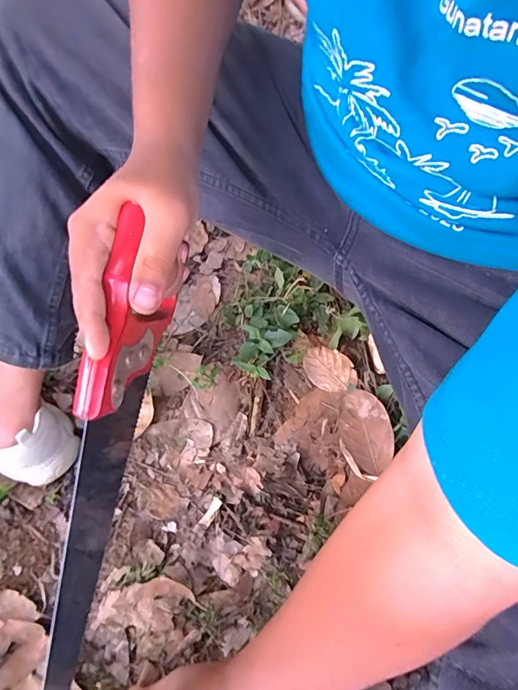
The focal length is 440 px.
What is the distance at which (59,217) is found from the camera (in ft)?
1.526

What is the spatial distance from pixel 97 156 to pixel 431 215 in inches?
13.72

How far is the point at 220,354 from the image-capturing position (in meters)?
0.638

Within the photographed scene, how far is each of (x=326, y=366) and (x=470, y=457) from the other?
435 mm

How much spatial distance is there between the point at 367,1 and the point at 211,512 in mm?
481

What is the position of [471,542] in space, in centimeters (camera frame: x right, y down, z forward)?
(8.4, 7.9, 16.4)

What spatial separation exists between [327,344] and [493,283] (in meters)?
0.327

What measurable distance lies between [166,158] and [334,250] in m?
0.170

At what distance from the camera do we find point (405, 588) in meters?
0.183

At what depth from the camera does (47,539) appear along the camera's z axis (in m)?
0.521

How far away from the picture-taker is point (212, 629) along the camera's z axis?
44.3cm

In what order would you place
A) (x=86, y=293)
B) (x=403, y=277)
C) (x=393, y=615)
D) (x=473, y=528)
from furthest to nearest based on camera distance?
(x=403, y=277) > (x=86, y=293) > (x=393, y=615) > (x=473, y=528)

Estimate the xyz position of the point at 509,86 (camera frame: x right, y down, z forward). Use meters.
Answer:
(0.112, -0.114, 0.199)

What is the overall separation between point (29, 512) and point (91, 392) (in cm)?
36.5

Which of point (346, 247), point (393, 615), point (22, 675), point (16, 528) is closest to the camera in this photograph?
point (393, 615)

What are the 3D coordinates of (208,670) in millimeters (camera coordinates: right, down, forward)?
(-39, 254, 325)

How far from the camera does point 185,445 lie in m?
0.571

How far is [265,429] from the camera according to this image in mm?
573

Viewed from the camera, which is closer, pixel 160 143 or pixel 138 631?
pixel 160 143

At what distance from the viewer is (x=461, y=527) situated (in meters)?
0.167

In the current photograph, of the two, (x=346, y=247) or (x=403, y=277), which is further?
(x=346, y=247)

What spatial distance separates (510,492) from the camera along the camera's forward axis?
5.85 inches

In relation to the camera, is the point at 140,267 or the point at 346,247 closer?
the point at 140,267
